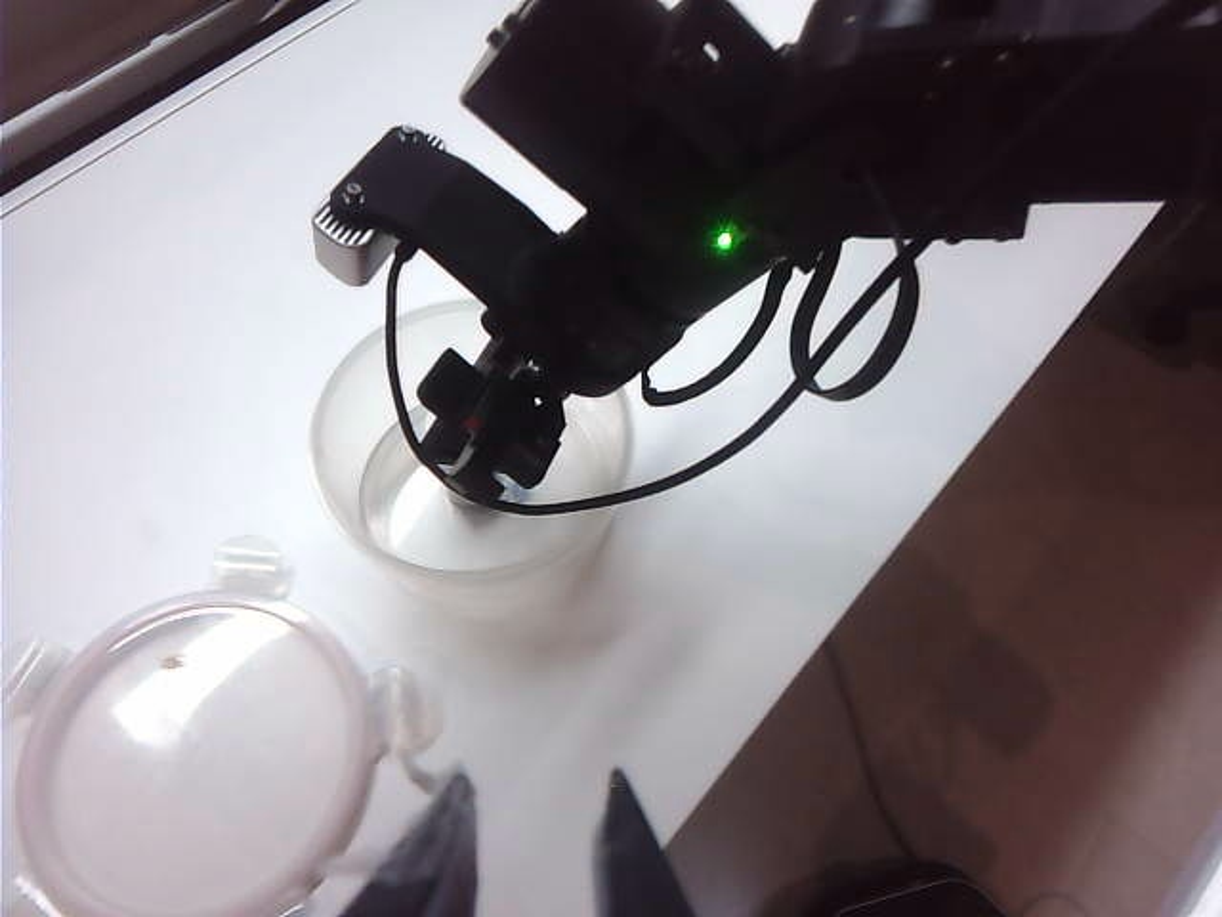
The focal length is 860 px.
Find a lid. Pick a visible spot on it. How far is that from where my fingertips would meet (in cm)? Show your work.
Where the fingertips would meet: at (542, 808), depth: about 9.5 cm
Lid: at (176, 755), depth: about 41.3 cm
Ahead = object depth - fingertip depth = 41.3 - 9.5 = 31.8 cm
Right of the fingertips: about -20.4 cm
Down from the fingertips: about 10.2 cm
Straight-line distance = sqrt(ahead^2 + right^2 + down^2) = sqrt(31.8^2 + (-20.4)^2 + 10.2^2) = 39.1 cm
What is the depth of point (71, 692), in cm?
41.9
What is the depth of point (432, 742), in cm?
42.7
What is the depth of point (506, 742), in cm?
42.9
